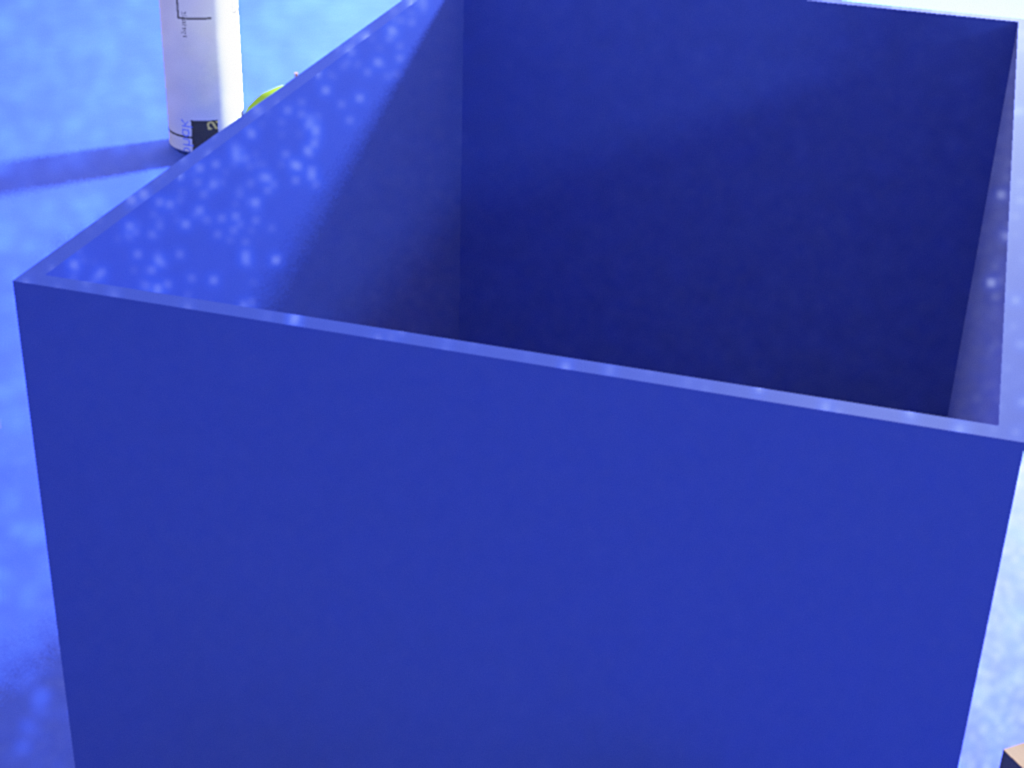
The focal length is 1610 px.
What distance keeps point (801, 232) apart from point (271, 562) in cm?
38.9

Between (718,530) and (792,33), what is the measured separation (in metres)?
0.376

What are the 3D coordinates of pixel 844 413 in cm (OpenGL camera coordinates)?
(7.8, -0.7, -37.6)

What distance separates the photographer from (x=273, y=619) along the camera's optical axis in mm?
455

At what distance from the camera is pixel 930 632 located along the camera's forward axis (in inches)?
15.60

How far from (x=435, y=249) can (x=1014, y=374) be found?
41.2 centimetres

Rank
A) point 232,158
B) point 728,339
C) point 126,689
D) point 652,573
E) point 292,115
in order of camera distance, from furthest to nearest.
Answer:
point 728,339, point 292,115, point 232,158, point 126,689, point 652,573

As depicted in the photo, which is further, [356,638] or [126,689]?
[126,689]

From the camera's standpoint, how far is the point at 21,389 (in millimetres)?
830

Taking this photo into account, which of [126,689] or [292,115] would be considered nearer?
[126,689]

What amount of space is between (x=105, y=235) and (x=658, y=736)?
0.686 feet

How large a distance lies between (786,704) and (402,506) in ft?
0.369

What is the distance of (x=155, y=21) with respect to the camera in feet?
4.704

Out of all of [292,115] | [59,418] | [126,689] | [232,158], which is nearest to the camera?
[59,418]

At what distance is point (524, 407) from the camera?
1.313 feet

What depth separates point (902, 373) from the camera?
77.4cm

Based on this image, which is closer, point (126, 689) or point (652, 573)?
point (652, 573)

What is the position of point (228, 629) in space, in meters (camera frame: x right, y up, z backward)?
(-0.081, -0.070, -0.462)

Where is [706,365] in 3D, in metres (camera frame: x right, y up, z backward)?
(0.097, 0.009, -0.801)

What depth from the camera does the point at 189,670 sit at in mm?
474

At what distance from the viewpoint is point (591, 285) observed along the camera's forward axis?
79.9cm

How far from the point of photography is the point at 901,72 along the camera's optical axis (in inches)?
27.93

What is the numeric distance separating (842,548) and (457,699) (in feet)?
0.398
